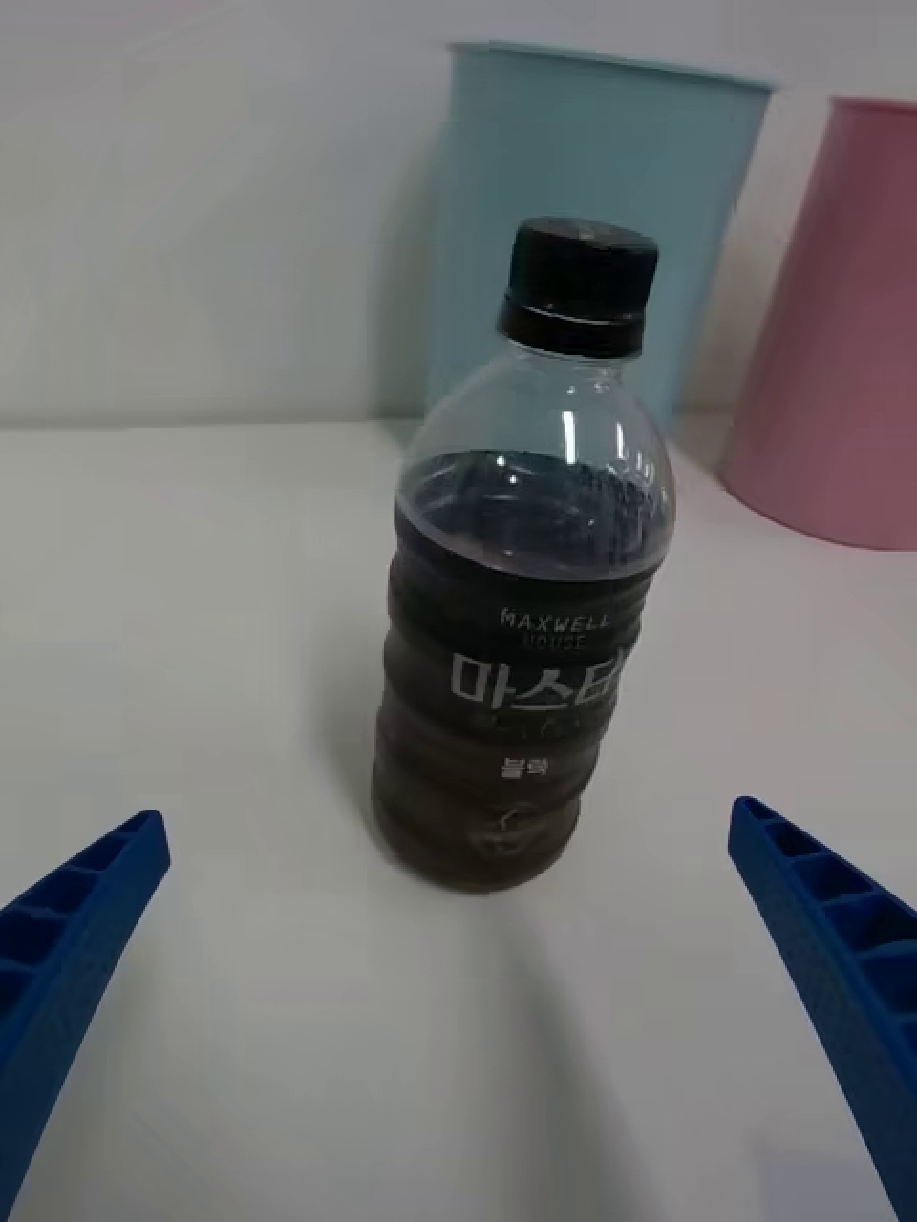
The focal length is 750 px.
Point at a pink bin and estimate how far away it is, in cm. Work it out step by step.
Location: (826, 417)
Opposite edges: (820, 149), (820, 535)
Size in the image = 535 − 149 = 386 px
True size ≈ 21.7 cm
Depth = focal length × true size ÷ size in the image = 750 × 21.7 ÷ 386 = 42.2 cm
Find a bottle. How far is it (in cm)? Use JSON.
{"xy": [533, 527], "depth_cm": 16.1}
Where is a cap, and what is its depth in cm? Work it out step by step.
Location: (564, 287)
Opposite edges: (510, 275), (647, 300)
Size in the image = √((647 − 510)² + (300 − 275)²) = 139 px
True size ≈ 2.8 cm
Depth = focal length × true size ÷ size in the image = 750 × 2.8 ÷ 139 = 15.1 cm
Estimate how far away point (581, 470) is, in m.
0.161
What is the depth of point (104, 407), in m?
0.486
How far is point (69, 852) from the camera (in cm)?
23.0
